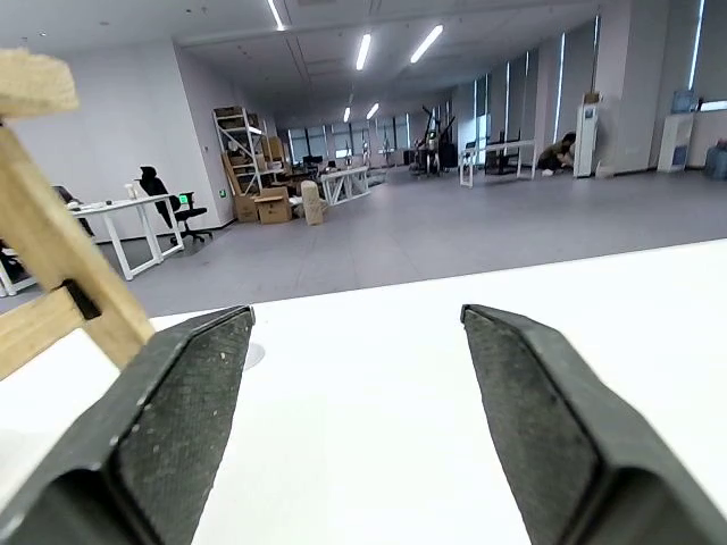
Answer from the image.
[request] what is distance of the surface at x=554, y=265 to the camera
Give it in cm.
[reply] 45.7 cm
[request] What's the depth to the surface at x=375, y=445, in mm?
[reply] 220 mm
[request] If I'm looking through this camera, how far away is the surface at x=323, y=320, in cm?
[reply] 38.9 cm
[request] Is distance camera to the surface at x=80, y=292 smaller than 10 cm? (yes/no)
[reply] No
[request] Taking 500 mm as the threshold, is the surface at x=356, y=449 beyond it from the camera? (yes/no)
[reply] No
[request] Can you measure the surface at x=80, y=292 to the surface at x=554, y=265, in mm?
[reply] 494 mm
